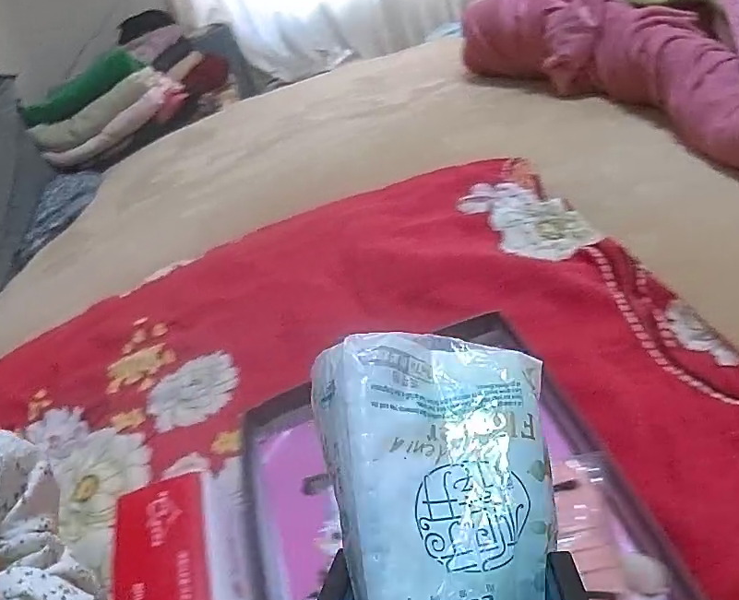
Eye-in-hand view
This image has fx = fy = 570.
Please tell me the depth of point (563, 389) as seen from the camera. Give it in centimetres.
Its depth is about 38.9 cm.
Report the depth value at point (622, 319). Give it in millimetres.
Depth: 423 mm.
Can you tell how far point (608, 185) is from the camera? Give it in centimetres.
Its depth is about 64.9 cm.
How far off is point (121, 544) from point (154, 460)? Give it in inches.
I'd say 7.5 in.
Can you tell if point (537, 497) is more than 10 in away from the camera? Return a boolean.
False
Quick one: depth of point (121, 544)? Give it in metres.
Maybe 0.299 m.
